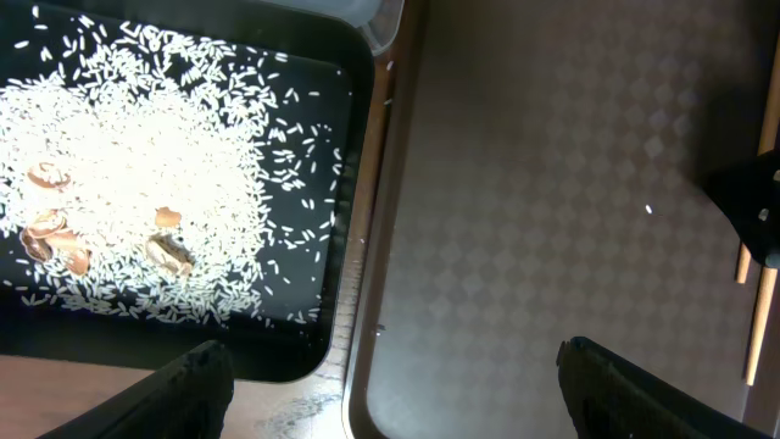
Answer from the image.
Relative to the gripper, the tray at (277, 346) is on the left.
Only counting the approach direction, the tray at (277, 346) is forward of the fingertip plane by 4.2 in.
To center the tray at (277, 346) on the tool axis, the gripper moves 2.7 in to the left and 3.9 in down.
